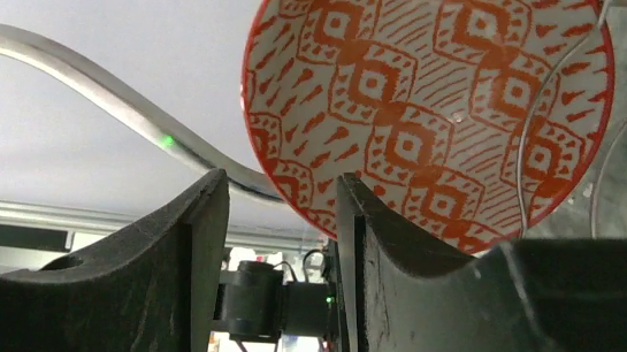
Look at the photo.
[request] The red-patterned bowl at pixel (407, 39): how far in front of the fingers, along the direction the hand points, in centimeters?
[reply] Still 5.5cm.
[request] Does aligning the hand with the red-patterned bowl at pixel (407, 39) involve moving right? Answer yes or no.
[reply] yes
